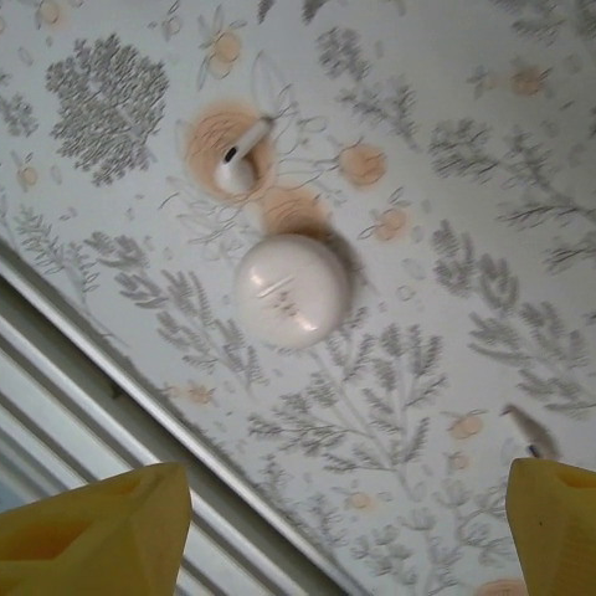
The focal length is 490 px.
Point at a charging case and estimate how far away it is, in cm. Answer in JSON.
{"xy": [293, 291], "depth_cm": 19.8}
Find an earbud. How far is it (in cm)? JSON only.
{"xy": [240, 157], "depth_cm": 19.6}
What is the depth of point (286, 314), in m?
0.20
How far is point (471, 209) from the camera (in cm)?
19.8
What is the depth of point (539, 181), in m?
0.19
